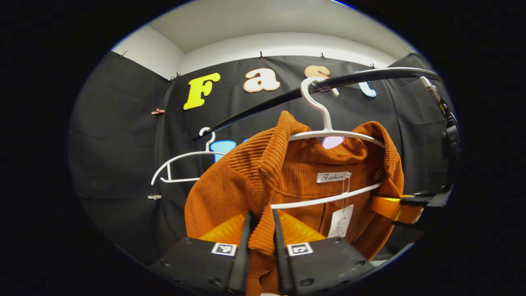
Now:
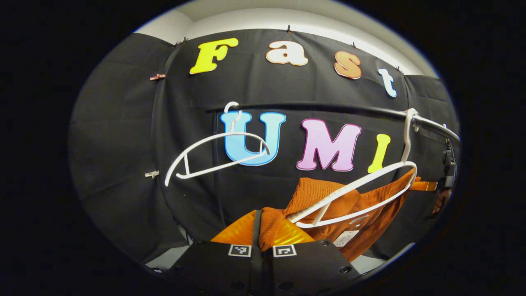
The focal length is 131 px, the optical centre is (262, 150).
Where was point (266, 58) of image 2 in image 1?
[244, 89]
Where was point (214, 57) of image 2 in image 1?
[202, 93]
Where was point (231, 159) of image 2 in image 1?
hidden
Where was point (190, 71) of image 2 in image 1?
[184, 107]
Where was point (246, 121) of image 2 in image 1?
[231, 147]
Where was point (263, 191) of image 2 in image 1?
hidden
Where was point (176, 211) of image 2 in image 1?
[177, 234]
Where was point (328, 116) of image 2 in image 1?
hidden
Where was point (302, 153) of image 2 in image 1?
hidden
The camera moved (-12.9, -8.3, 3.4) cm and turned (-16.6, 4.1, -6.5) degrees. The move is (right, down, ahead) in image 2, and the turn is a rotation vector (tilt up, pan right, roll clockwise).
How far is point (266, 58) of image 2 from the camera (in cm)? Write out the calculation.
Same point in image 1: (244, 89)
Lens distortion: too large to triangulate
Depth ≈ 55.8 cm
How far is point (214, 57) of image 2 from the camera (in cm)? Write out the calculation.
Same point in image 1: (202, 93)
Lens distortion: too large to triangulate
Depth ≈ 56.0 cm
